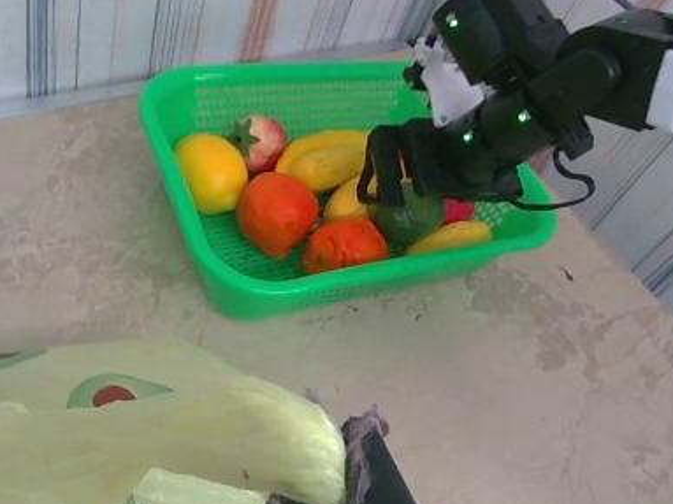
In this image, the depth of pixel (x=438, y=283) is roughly 0.703 m.
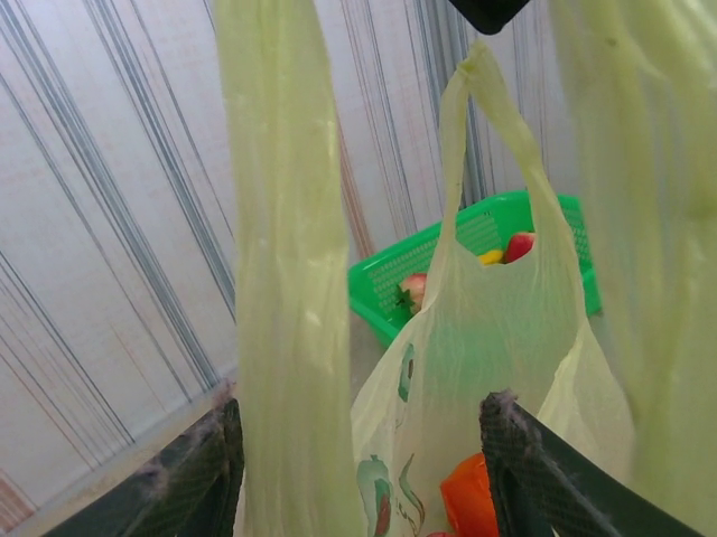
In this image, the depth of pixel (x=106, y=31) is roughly 0.497 m.
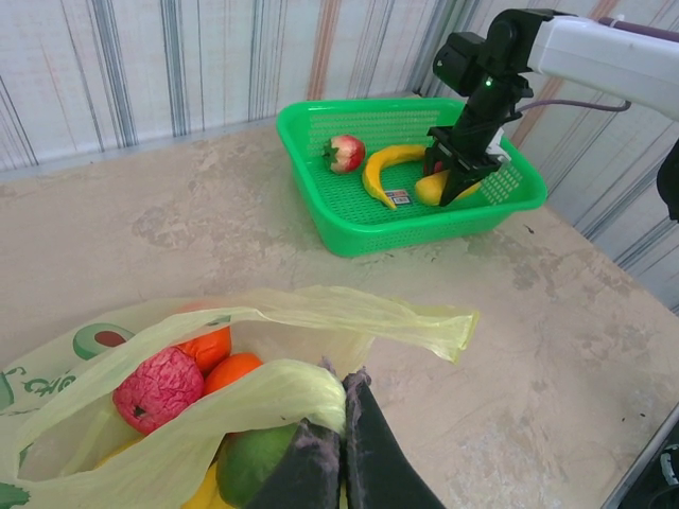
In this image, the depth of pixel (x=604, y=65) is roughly 0.409 m.
